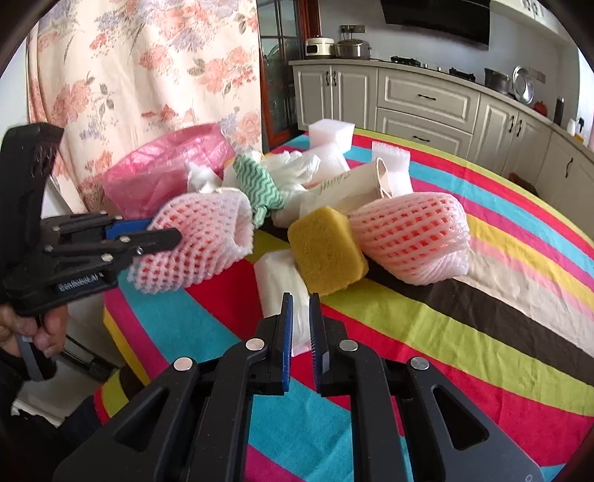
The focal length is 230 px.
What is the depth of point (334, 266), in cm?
18.0
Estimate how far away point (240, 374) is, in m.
0.061
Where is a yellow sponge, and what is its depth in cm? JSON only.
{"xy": [330, 261], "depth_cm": 18.1}
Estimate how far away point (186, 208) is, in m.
0.169
